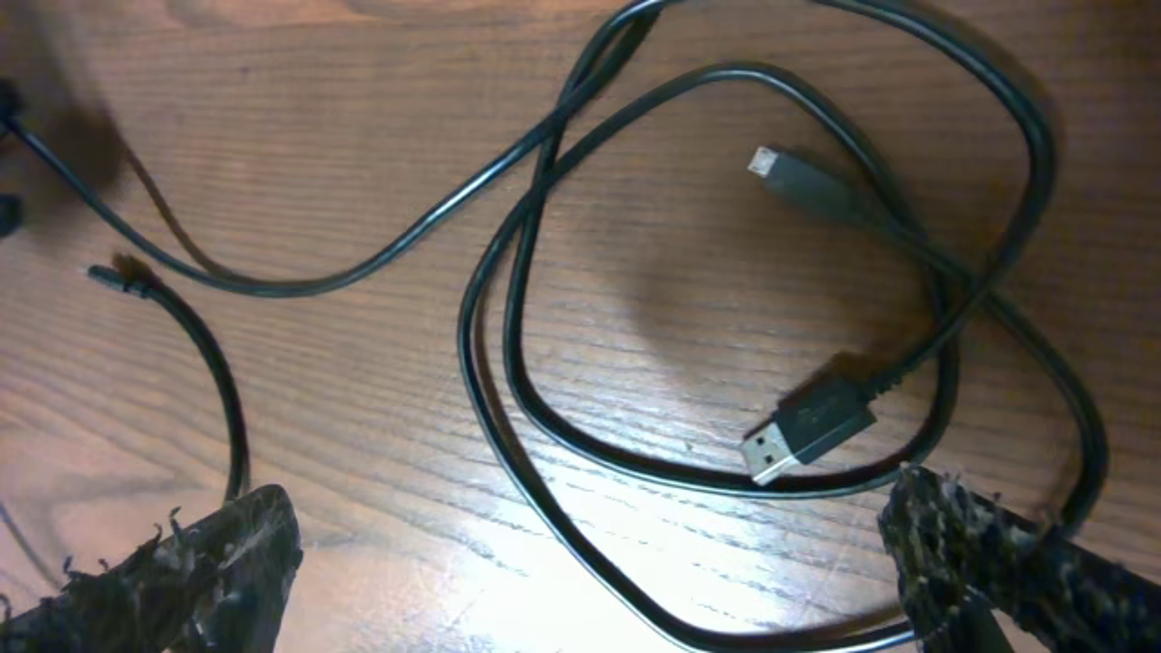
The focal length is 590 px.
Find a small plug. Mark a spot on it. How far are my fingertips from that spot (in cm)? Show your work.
Where the fingertips would meet: at (573, 540), depth ≈ 9.5 cm
Small plug: at (824, 416), depth ≈ 14.3 cm
Forward = object depth − fingertip depth = 14.3 − 9.5 = 4.8 cm
Right of the fingertips ≈ 6.1 cm
Down from the fingertips ≈ -1.2 cm
Distance = √(forward² + right² + down²) = √(4.8² + 6.1² + (-1.2)²) = 7.9 cm
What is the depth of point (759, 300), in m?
0.159
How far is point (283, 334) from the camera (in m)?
0.217
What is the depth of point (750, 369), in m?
0.160
